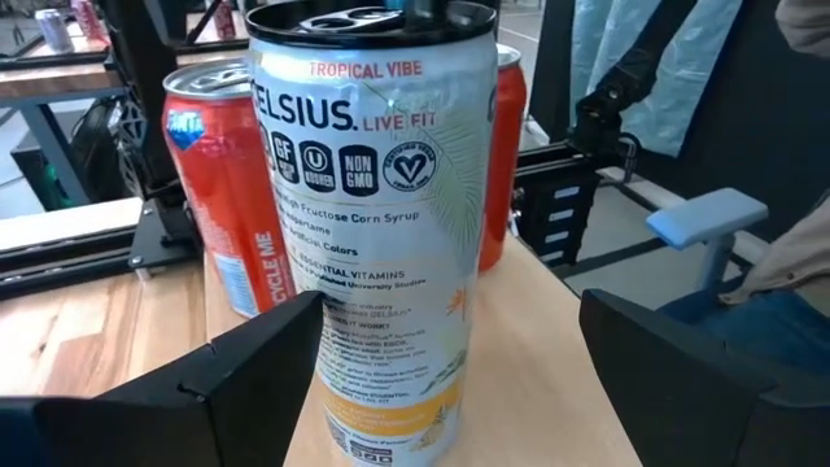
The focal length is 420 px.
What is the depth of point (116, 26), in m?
0.331
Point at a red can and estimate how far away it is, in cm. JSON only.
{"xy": [511, 95], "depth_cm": 19.6}
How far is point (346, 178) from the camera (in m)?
0.089
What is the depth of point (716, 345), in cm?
7.3
